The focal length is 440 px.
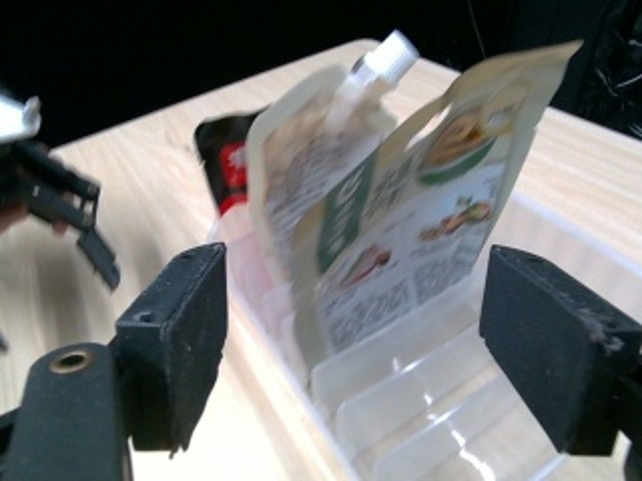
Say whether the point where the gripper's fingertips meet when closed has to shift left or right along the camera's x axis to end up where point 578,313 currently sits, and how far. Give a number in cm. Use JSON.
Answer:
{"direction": "right", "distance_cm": 3.5}

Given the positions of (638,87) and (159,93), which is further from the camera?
(638,87)

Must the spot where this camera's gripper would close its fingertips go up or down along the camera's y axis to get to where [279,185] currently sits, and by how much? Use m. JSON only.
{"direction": "up", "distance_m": 0.032}

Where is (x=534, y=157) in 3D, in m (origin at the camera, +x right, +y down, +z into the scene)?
(0.198, -0.077, 0.406)

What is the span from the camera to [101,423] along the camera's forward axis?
0.171ft

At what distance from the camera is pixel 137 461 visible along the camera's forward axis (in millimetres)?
239

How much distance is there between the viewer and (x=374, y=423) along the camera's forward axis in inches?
9.48

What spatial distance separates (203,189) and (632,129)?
1.644 m

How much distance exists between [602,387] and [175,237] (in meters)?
0.350

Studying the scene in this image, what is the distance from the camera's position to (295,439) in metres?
0.241

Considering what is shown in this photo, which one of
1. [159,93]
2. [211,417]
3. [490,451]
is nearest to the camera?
[490,451]

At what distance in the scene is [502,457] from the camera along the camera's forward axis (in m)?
0.224

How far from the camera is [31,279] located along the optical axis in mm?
354

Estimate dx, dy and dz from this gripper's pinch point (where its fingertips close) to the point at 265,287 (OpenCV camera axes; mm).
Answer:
(-40, 22, 148)

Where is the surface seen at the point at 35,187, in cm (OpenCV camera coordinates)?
(-17.6, -3.3, 26.4)

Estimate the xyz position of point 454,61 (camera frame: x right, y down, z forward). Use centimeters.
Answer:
(44.1, -59.4, 144.5)

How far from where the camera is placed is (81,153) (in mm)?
497

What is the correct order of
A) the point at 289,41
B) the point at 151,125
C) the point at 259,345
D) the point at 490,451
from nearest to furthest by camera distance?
the point at 490,451, the point at 259,345, the point at 151,125, the point at 289,41

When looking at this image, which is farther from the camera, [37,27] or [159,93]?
[159,93]

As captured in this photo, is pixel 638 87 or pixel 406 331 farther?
pixel 638 87

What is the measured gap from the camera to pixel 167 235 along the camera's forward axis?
0.377 meters

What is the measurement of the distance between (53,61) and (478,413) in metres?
0.980

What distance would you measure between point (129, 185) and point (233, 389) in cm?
26.9

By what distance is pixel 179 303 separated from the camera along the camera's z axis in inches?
2.85

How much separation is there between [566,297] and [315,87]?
0.147 metres

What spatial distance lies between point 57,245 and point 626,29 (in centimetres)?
170.7

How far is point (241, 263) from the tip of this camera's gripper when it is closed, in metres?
0.171
